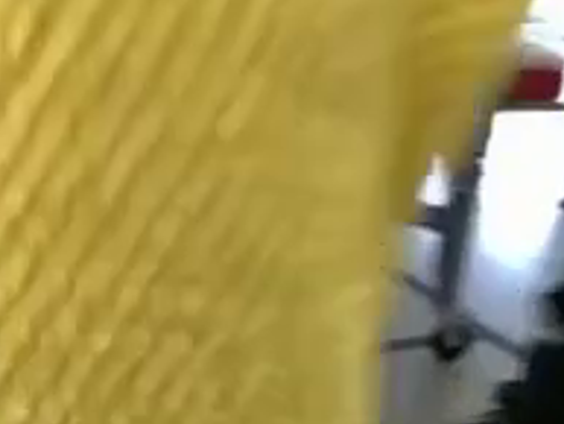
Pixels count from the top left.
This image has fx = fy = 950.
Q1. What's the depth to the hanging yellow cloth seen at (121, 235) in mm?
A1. About 62 mm from the camera.

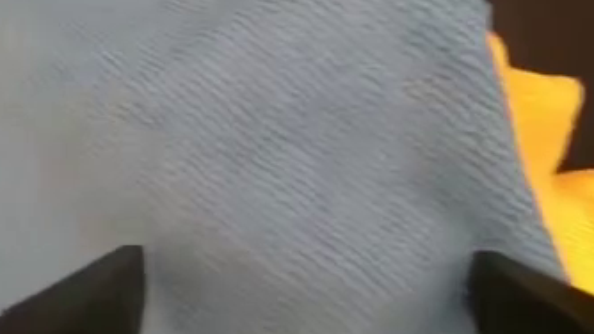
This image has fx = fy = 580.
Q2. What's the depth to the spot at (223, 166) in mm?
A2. About 110 mm from the camera.

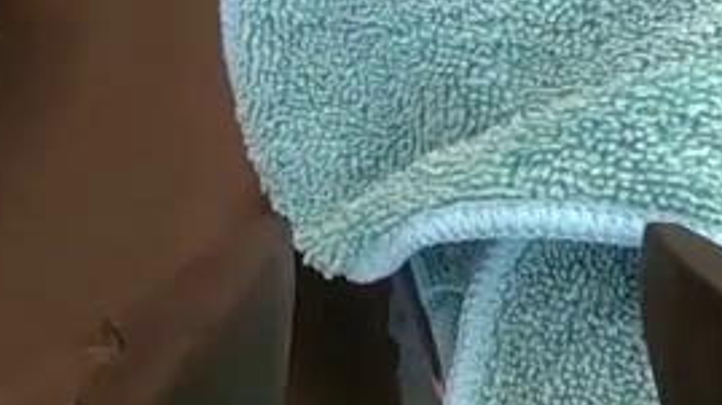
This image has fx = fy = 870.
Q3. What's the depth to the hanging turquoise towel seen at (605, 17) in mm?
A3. About 157 mm from the camera.

